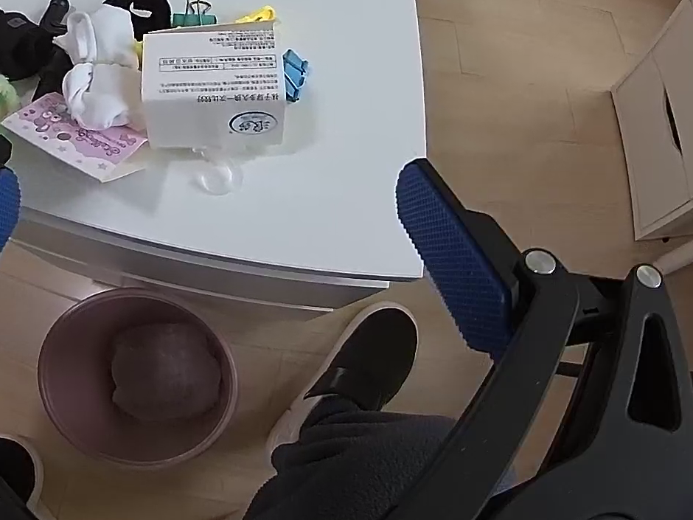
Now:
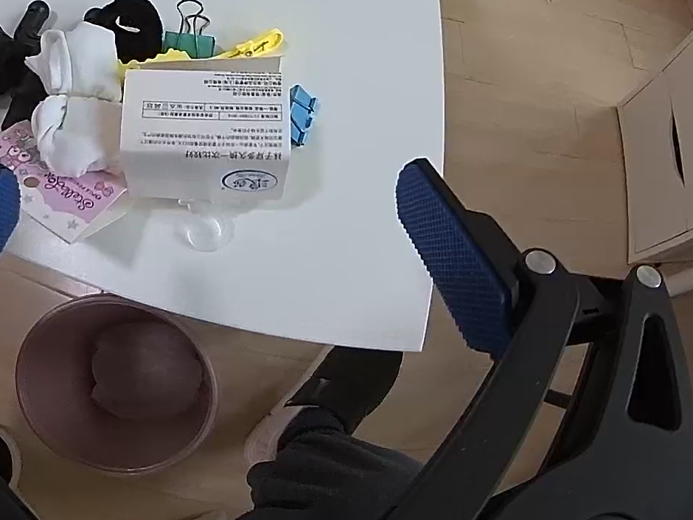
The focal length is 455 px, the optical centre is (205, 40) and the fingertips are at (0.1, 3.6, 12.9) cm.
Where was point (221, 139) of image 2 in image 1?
[227, 85]
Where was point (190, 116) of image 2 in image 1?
[199, 68]
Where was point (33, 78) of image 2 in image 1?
[61, 55]
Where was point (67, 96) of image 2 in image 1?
[93, 64]
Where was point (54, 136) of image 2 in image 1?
[83, 96]
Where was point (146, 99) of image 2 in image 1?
[161, 56]
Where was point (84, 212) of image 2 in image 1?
[112, 157]
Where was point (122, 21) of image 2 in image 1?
[136, 5]
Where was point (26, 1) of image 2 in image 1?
out of view
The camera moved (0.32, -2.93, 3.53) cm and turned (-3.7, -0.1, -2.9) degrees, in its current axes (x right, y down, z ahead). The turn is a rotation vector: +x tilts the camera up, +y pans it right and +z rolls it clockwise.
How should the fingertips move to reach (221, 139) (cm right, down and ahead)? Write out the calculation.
Same point in image 1: (227, 85)
Lens distortion: small
Without the rotation = (227, 85) rotated by (3.7, 0.1, 2.9) degrees = (226, 57)
Parallax in y = 57 - 139 = -82 px
Pixels from centre = 57 - 40 = 17 px
Depth = (focal length * move down - pixels from centre * move ahead) / parallax = (455 * (-2.93) - 17 * 3.53) / (-82) = (-1333.15 - 60.01) / (-82) = -1393.16 / (-82) = 17.0 cm
Right of the camera = (x - centre x) * depth / focal length = (221 - 205) * 17.0 / 455 = 0.6 cm
Down from the camera = (y - centre y) * depth / focal length = (139 - 40) * 17.0 / 455 = 3.7 cm
From the fingertips = (right, down, depth) - fingertips = (0.6, 3.7, 17.0) - (0.1, 3.6, 12.9) = (0.5, 0.1, 4.1) cm
Would closing now pinch that exact spot? no
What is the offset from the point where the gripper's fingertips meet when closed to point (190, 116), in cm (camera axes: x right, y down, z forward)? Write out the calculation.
Same point in image 1: (199, 68)
Lens distortion: small
Without the rotation = (199, 68) rotated by (3.7, 0.1, 2.9) degrees = (199, 38)
Parallax in y = 38 - 116 = -78 px
Pixels from centre = 38 - 40 = -2 px
Depth = (focal length * move down - pixels from centre * move ahead) / parallax = (455 * (-2.93) - (-2) * 3.53) / (-78) = (-1333.15 - (-7.06)) / (-78) = -1326.09 / (-78) = 17.0 cm
Right of the camera = (x - centre x) * depth / focal length = (190 - 205) * 17.0 / 455 = -0.6 cm
Down from the camera = (y - centre y) * depth / focal length = (116 - 40) * 17.0 / 455 = 2.8 cm
From the fingertips = (right, down, depth) - fingertips = (-0.6, 2.8, 17.0) - (0.1, 3.6, 12.9) = (-0.7, -0.8, 4.1) cm
Would closing now pinch that exact spot? no
